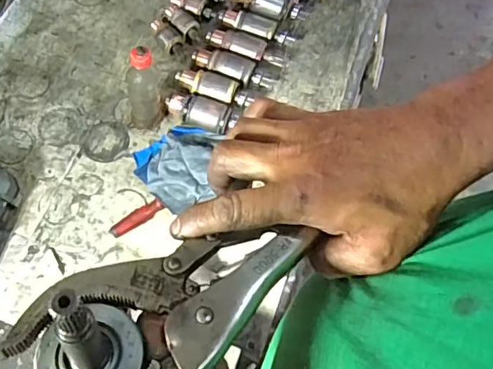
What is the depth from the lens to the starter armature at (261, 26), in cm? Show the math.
Edges: (220, 12), (295, 39)
Physical size parallel to the image plane ≈ 15.3 cm
Size in pixels = √((295 - 220)² + (39 - 12)²) = 80 px
Focal length ≈ 520 px
Distance = focal length · physical size / size in pixels = 520 · 15.3 / 80 = 99.5 cm
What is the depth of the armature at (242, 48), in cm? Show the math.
Edges: (207, 33), (285, 59)
Physical size parallel to the image plane ≈ 15.4 cm
Size in pixels = √((285 - 207)² + (59 - 33)²) = 82 px
Distance = focal length · physical size / size in pixels = 520 · 15.4 / 82 = 97.7 cm
